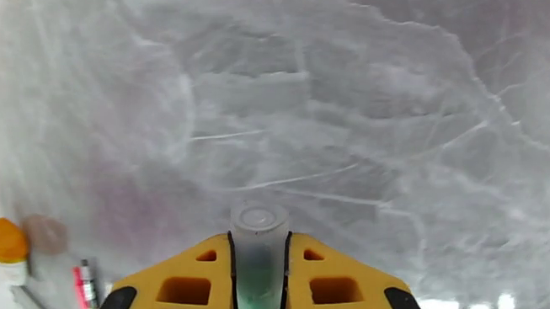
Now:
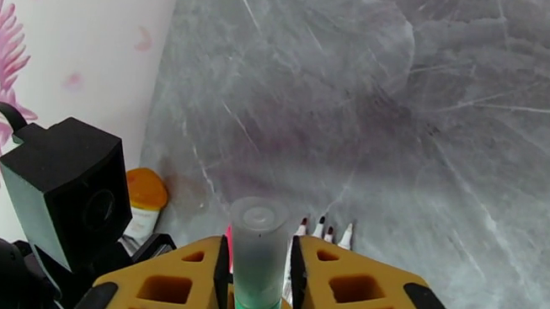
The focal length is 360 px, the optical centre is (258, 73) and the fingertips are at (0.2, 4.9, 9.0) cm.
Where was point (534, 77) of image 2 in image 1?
[349, 157]
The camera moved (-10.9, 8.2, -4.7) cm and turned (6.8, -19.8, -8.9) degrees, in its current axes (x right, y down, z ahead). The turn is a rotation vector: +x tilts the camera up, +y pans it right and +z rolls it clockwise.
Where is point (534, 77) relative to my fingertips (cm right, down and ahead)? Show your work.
In image 1: (349, 157)
Lens distortion: small
Without the rotation = (349, 157) rotated by (-6.8, 19.8, 8.9) degrees = (486, 249)
Shift in y = 249 - 77 = 172 px
Pixels from centre = 249 - 73 = 176 px
Depth = (focal length · move down - pixels from centre · move ahead) / shift = (360 · 8.2 - 176 · (-4.7)) / 172 = (2952 - (-827.2)) / 172 = 3779.2 / 172 = 22.0 cm
Right of the camera ≈ 22.3 cm
Down from the camera ≈ 0.3 cm
Offset = (right, down, depth) - fingertips = (22.3, 0.3, 22.0) - (0.2, 4.9, 9.0) = (22.1, -4.6, 13.0) cm
Would the fingertips close on that exact spot? no
